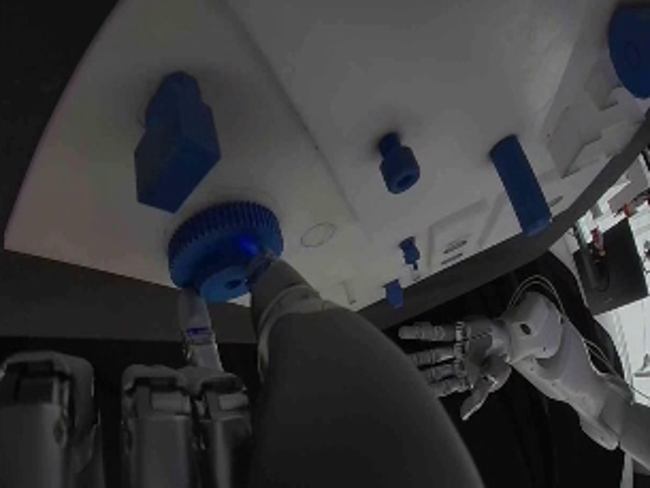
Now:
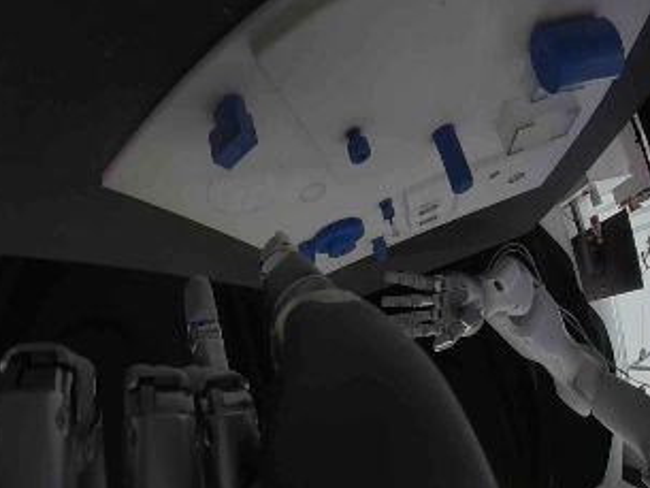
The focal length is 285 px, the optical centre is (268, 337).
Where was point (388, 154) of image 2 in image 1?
[431, 178]
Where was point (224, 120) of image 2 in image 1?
[161, 121]
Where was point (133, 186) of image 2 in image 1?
[44, 244]
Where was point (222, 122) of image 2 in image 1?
[158, 126]
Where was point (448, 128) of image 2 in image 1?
[511, 143]
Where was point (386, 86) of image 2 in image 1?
[453, 57]
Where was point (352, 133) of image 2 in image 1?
[388, 142]
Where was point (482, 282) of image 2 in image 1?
[507, 325]
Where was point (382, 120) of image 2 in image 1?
[435, 121]
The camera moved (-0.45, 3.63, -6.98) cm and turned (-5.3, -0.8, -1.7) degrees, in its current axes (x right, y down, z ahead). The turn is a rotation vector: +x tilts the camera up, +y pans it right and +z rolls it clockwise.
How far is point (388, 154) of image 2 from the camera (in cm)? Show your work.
Match in image 1: (431, 178)
Lens distortion: too large to triangulate
Depth ≈ 18.0 cm
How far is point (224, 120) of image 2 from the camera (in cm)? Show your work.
Match in image 1: (161, 121)
Lens distortion: too large to triangulate
Depth ≈ 12.8 cm
